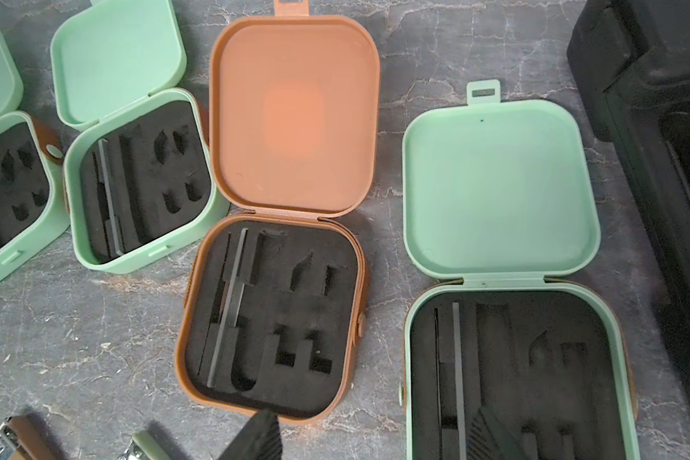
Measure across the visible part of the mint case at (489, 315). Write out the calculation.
True span ≈ 10.2 cm
Opposite edges: (405, 326), (603, 301)
Span in the image = √((603 − 405)² + (326 − 301)²) = 200 px
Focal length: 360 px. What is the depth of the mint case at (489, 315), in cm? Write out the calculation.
Distance from the camera = focal length × true span ÷ span in the image = 360 × 10.2 ÷ 200 = 18.4 cm
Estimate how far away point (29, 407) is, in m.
0.24
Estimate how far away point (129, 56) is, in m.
0.29
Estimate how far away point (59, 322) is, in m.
0.26
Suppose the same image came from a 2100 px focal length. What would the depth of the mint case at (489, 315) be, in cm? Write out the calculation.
Distance from the camera = focal length × true span ÷ span in the image = 2100 × 10.2 ÷ 200 = 107.1 cm
